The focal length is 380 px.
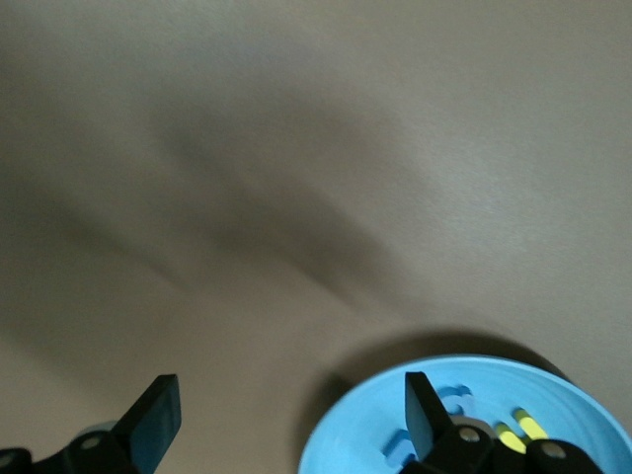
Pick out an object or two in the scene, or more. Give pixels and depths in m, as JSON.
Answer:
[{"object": "blue plate", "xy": [374, 434], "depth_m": 0.242}]

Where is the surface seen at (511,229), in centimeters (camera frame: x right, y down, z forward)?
(10.7, -0.5, 21.0)

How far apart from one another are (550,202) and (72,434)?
0.36 m

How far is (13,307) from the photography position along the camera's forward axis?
0.854 ft

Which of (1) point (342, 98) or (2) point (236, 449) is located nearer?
(1) point (342, 98)

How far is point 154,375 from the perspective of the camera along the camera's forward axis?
0.849 feet

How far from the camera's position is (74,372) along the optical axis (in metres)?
0.27

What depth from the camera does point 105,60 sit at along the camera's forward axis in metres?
0.22

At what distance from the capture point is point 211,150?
220mm

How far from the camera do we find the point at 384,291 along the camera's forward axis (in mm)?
226

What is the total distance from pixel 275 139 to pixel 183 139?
5.4cm

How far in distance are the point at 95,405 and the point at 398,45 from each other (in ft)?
1.00

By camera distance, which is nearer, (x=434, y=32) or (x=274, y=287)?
(x=434, y=32)

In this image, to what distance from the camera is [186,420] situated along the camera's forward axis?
26.4 cm

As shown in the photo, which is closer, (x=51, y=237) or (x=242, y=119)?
(x=242, y=119)

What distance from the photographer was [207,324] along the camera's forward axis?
0.24 metres

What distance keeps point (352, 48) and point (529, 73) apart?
0.300 ft

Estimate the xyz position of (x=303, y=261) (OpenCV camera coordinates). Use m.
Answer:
(-0.009, 0.013, 0.228)
